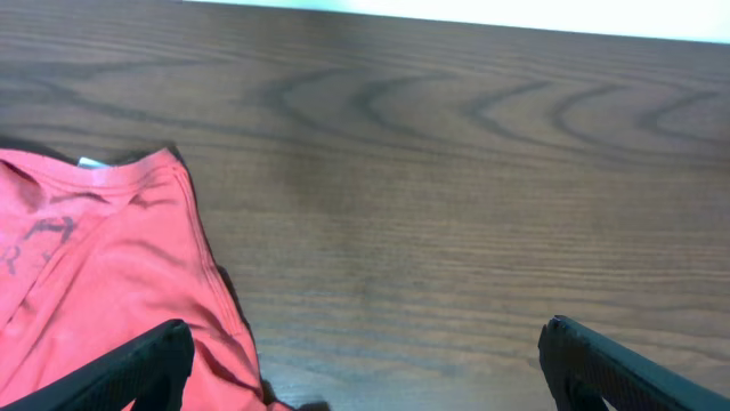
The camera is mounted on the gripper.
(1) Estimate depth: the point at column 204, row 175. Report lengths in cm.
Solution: 33
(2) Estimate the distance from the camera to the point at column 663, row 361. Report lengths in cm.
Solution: 34
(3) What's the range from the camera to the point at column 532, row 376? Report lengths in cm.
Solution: 33
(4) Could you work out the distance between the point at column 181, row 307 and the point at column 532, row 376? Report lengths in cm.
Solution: 30
